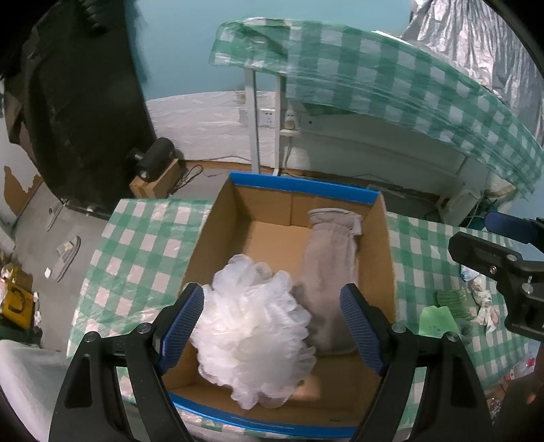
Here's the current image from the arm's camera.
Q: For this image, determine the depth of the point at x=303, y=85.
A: Looks like 30cm.
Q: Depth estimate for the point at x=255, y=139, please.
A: Maybe 47cm.
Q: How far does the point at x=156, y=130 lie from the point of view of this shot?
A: Close to 88cm.
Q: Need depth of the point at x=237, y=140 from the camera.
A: About 89cm from the camera.
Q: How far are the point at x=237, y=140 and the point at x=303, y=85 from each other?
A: About 65cm, straight-line.
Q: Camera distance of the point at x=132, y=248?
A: It's about 35cm away.
